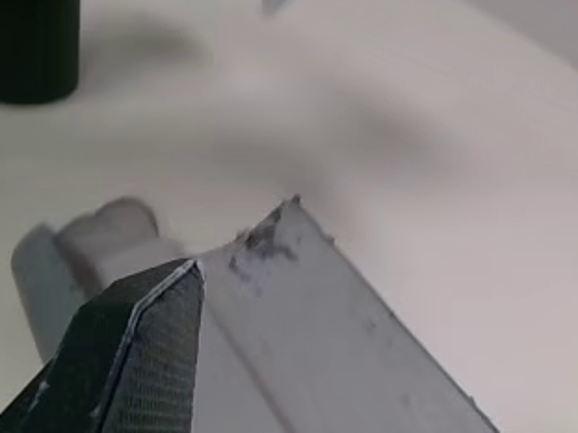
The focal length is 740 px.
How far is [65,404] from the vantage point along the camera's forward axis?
66mm

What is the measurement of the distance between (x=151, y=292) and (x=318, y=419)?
0.605 ft

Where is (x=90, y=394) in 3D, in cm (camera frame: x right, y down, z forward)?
(-1.8, 1.6, 6.7)

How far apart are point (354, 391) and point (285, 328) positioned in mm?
38

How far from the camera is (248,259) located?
0.319 meters

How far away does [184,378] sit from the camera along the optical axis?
92 millimetres

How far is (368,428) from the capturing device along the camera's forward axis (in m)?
0.255

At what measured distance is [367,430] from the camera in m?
0.255

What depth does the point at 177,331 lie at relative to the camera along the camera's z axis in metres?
0.090

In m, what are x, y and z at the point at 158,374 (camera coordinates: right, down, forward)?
(-0.014, 0.017, 0.080)

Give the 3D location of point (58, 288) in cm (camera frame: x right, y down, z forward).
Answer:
(-8.1, 2.6, 26.3)

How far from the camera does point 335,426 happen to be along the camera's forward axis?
254mm

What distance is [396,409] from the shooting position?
0.862ft

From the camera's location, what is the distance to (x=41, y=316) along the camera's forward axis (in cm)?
26.3
